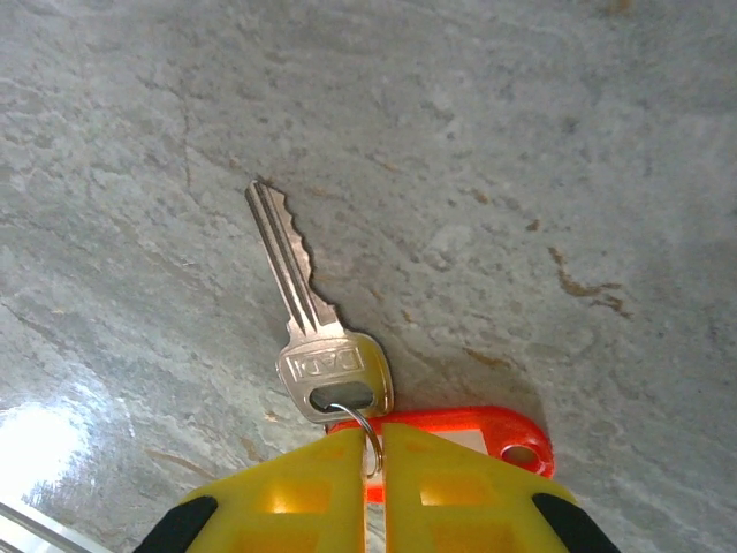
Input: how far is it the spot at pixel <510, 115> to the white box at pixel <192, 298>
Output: I don't see the white box anywhere in the frame.
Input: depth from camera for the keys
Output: 9.4 centimetres.
